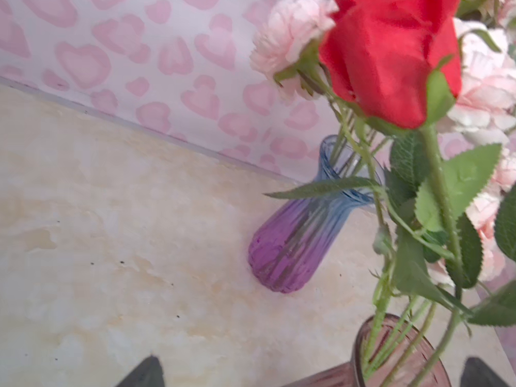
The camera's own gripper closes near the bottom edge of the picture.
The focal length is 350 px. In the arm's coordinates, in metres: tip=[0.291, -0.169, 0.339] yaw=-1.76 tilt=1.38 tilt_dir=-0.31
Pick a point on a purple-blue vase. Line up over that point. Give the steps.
Purple-blue vase: pixel (292, 240)
Spot straight below the gripper: below the image
Error right in the image ≈ 0.125 m
Error up in the image ≈ 0.277 m
Image right, in the arm's axes = (cos(yaw), sin(yaw)) = (cos(-1.76), sin(-1.76)) = (-0.188, -0.982)
Image up, in the arm's axes = (-sin(yaw), cos(yaw)) = (0.982, -0.188)
Move = error right × image right + error up × image up = 0.125 × (-0.188, -0.982) + 0.277 × (0.982, -0.188) = (0.249, -0.175) m
New position = tip + move = (0.291, -0.169) + (0.249, -0.175) = (0.540, -0.344) m
Length of the move = √(0.249² + (-0.175)²) = 0.304 m
Already lined up (within 0.02 m)? 0.304 ≥ 0.02, so no
